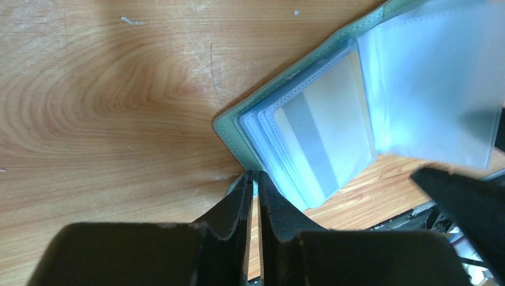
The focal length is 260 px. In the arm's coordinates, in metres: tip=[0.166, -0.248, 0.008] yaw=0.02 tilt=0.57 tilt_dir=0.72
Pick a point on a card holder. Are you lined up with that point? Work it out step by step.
Card holder: pixel (229, 127)
Where the gripper would land: (251, 171)
Gap right in the picture ≈ -0.014 m
Gap up in the picture ≈ 0.034 m
Picture right, in the arm's axes = (cos(yaw), sin(yaw)) = (cos(0.02), sin(0.02)) = (1.000, 0.020)
Picture up, in the arm's axes = (-sin(yaw), cos(yaw)) = (-0.020, 1.000)
Move = gap right × picture right + gap up × picture up = -0.014 × (1.000, 0.020) + 0.034 × (-0.020, 1.000) = (-0.015, 0.034) m
Target = tip + move = (0.166, -0.248) + (-0.015, 0.034) = (0.151, -0.214) m
Length of the move = √((-0.015)² + 0.034²) = 0.037 m
Lined up (within 0.02 m)? 0.037 ≥ 0.02, so no
